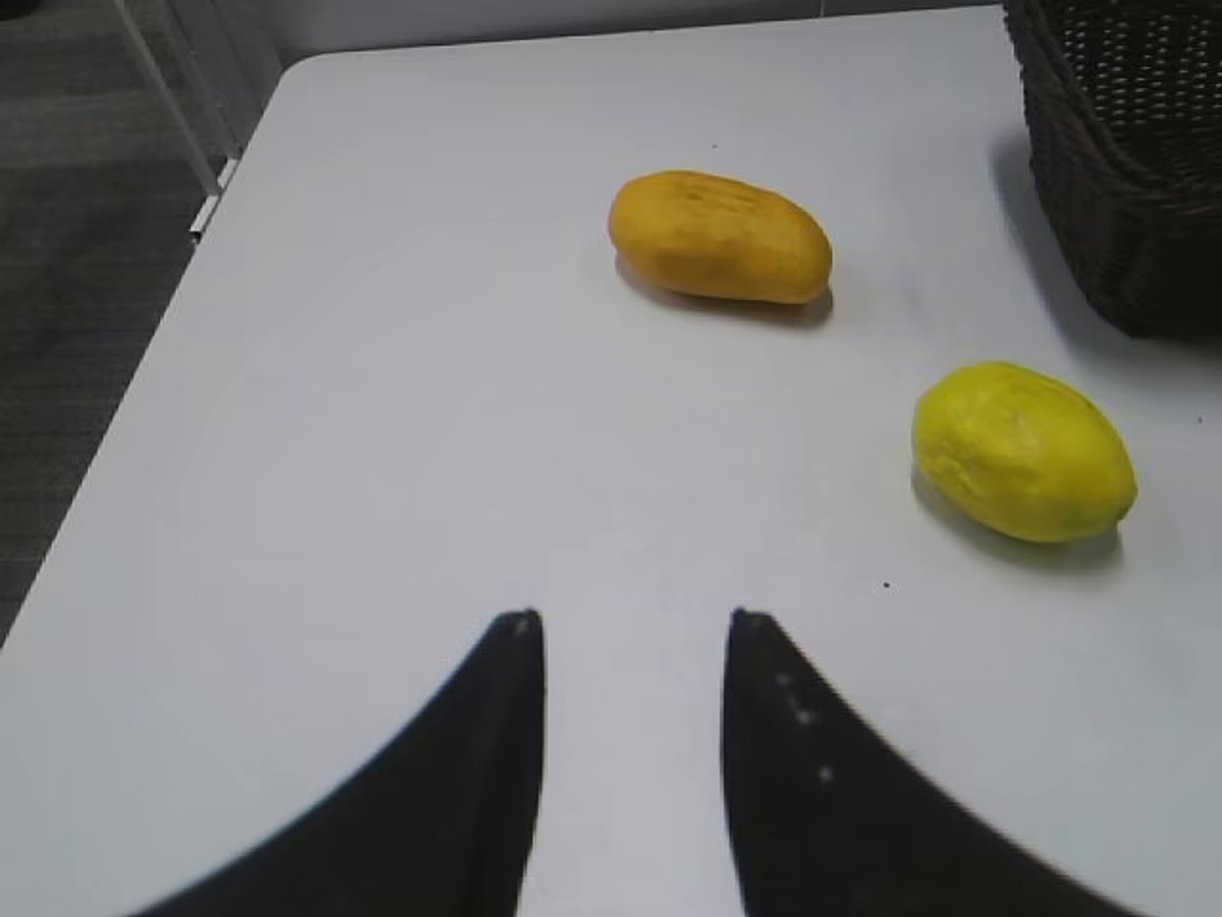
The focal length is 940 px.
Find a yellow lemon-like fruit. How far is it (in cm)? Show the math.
Pixel: (1022, 453)
Edge pixels: (988, 528), (1061, 383)
Size in the image = √((1061 − 988)² + (528 − 383)²) = 162 px
True size ≈ 5.9 cm
Depth = focal length × true size ÷ size in the image = 940 × 5.9 ÷ 162 = 34.2 cm
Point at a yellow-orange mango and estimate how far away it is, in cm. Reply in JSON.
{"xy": [720, 237], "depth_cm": 42.3}
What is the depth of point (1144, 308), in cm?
40.6
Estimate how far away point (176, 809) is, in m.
0.325
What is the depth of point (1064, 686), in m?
0.329
